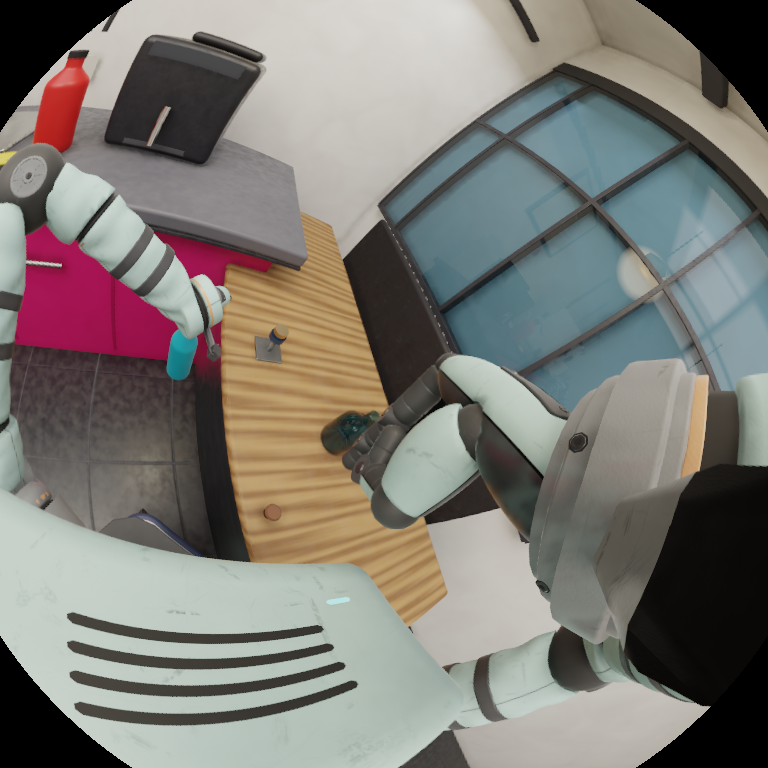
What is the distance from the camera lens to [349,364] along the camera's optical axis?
105.6 cm

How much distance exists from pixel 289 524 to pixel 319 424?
32.1cm

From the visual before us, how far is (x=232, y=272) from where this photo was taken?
0.835m

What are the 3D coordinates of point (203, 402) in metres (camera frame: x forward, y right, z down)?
(1.013, -0.774, 0.079)

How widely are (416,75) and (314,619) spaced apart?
7.280ft

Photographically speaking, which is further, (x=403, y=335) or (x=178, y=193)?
(x=403, y=335)

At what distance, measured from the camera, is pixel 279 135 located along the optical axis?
116.4cm

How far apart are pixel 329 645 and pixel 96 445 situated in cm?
144.2

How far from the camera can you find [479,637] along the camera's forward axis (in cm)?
103.9

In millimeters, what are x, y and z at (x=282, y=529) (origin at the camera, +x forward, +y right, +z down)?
(587, -250, 359)

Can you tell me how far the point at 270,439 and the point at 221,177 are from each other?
3.320ft

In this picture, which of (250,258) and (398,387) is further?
(398,387)

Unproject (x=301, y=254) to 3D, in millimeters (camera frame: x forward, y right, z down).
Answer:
(866, -288, -453)

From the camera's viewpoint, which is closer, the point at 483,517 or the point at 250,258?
the point at 250,258

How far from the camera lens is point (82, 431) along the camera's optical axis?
694 mm

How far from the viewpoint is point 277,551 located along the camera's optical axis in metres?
0.547

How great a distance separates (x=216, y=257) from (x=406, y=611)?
136.3 cm

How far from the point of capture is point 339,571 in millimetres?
104

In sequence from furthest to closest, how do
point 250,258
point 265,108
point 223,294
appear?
point 265,108 > point 250,258 > point 223,294

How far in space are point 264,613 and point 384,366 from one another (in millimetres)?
1142

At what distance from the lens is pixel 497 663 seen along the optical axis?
0.484ft

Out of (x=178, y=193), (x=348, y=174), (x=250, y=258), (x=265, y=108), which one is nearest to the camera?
(x=178, y=193)

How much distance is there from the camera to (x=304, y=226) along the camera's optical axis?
1.316 meters
